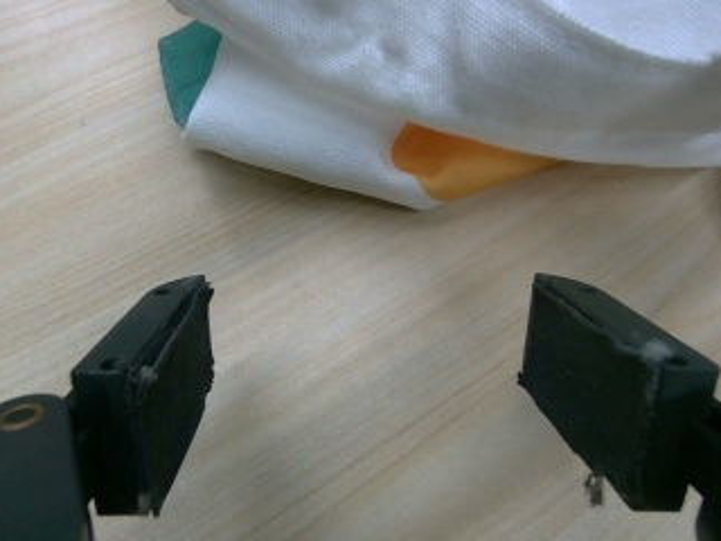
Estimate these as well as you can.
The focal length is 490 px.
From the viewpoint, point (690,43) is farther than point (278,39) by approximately 3 centimetres.
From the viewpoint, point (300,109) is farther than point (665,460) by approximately 5 centimetres.
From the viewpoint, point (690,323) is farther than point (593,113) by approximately 4 centimetres.
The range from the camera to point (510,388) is 13 centimetres.
